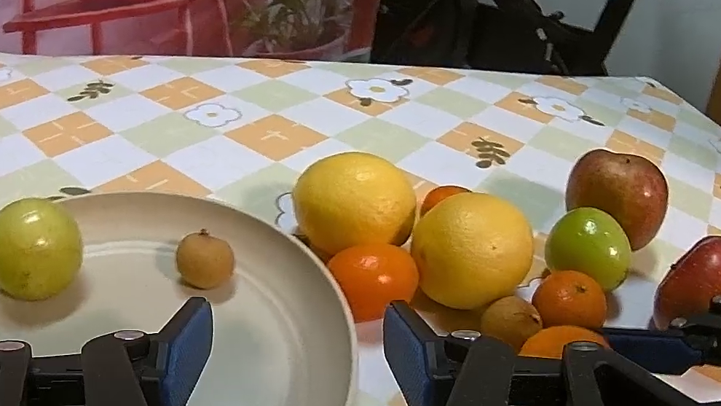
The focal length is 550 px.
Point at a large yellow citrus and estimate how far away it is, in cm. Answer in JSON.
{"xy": [473, 243], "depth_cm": 23.0}
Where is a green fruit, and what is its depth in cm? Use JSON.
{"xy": [587, 240], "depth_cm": 24.9}
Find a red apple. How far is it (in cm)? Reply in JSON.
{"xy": [716, 267], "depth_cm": 20.3}
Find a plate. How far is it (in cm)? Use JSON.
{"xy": [275, 388], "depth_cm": 21.0}
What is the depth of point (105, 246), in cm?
27.1
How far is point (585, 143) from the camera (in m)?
0.43
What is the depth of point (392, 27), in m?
1.50
